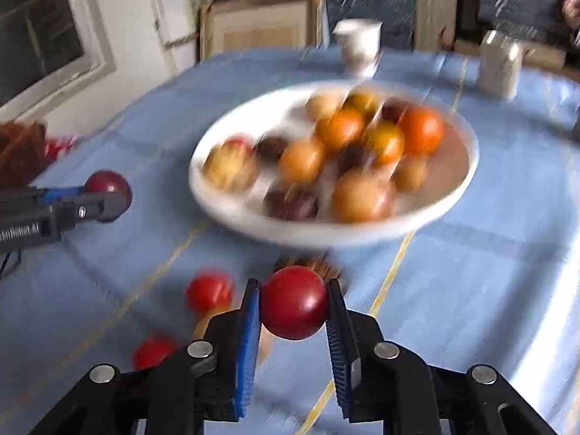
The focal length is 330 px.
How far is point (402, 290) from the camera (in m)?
0.200
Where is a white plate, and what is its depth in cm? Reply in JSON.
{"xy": [457, 190], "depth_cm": 20.7}
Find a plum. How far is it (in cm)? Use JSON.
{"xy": [109, 187], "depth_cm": 21.5}
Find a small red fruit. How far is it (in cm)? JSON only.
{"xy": [294, 310], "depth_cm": 10.7}
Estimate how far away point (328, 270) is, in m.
0.197
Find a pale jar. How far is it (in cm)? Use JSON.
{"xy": [499, 66], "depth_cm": 35.9}
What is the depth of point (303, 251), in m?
0.219
